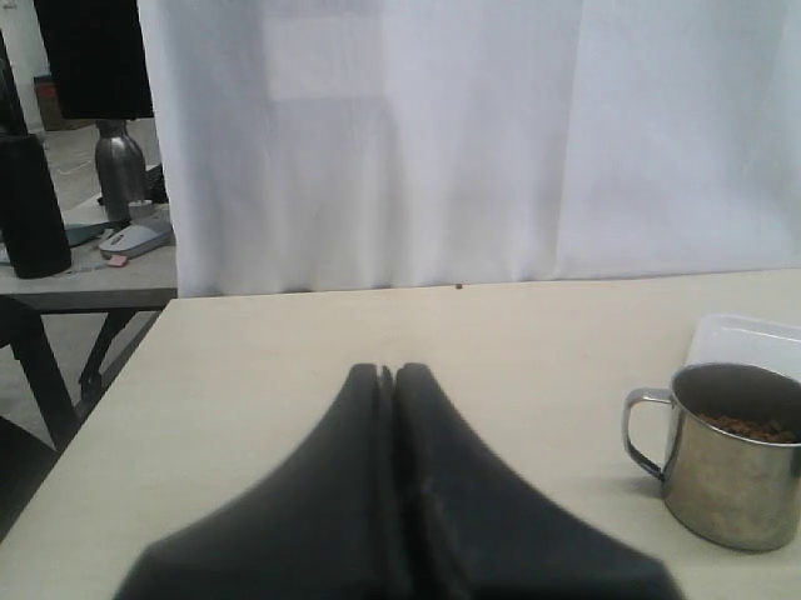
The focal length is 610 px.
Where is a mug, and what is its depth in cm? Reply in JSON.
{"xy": [730, 484], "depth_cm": 33.4}
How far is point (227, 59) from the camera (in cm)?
57.9
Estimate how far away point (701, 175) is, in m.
0.643
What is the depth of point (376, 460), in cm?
8.1
